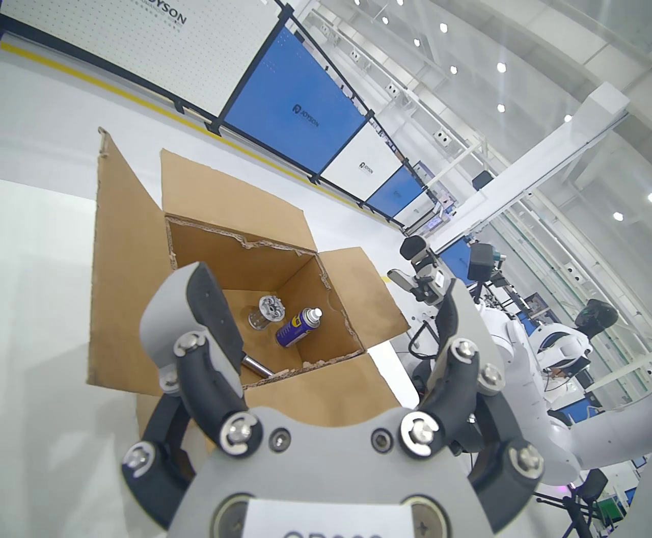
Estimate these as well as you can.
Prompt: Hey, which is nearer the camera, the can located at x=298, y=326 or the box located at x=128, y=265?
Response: The box.

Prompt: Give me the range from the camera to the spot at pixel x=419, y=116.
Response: 633cm.

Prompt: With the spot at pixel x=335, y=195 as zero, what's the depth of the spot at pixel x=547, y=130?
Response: 187cm.

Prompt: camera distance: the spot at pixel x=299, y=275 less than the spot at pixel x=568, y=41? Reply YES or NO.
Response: YES.

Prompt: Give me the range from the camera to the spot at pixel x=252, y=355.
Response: 45cm.

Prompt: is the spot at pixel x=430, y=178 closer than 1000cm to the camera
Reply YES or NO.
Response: YES.

